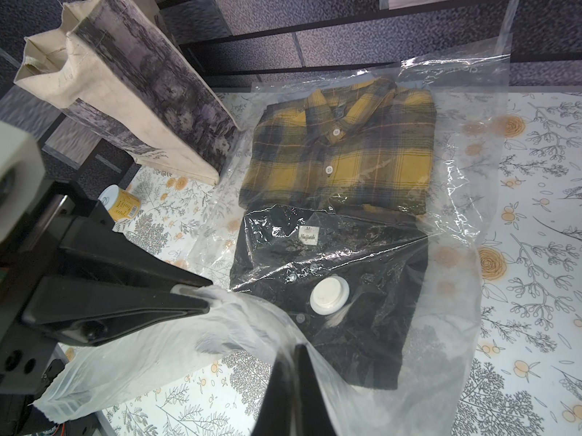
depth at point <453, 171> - 37 cm
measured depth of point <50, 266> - 12 cm
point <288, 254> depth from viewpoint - 36 cm
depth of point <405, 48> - 44 cm
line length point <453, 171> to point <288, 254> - 27 cm
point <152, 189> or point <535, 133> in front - Point <535, 133>
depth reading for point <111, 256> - 13 cm
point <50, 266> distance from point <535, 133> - 53 cm
